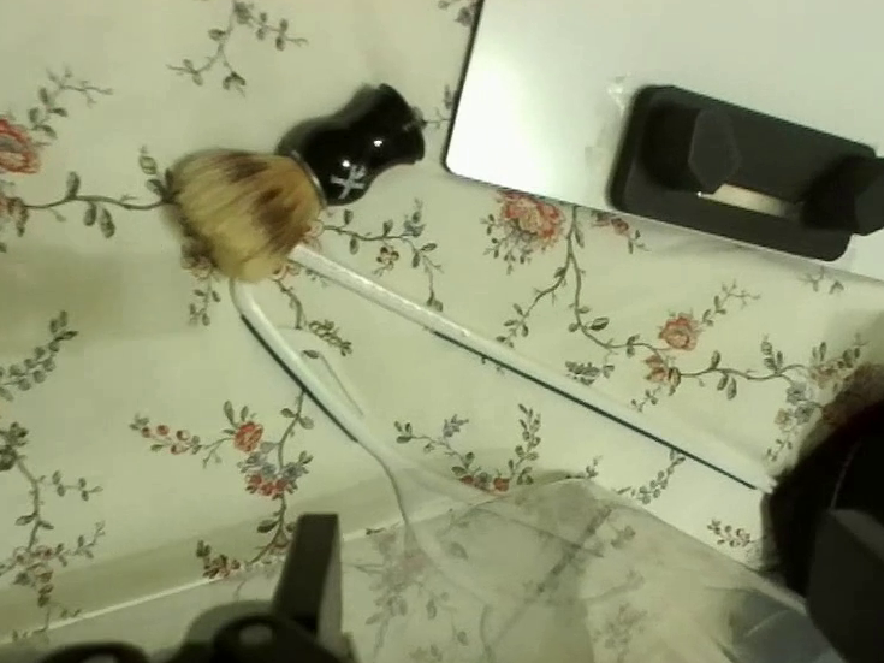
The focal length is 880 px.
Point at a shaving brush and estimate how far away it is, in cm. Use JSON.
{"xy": [250, 211], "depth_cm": 36.3}
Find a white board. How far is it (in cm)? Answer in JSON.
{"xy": [556, 102], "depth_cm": 42.4}
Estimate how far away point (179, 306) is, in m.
0.405
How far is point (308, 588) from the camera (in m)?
0.129
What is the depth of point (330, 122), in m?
0.386
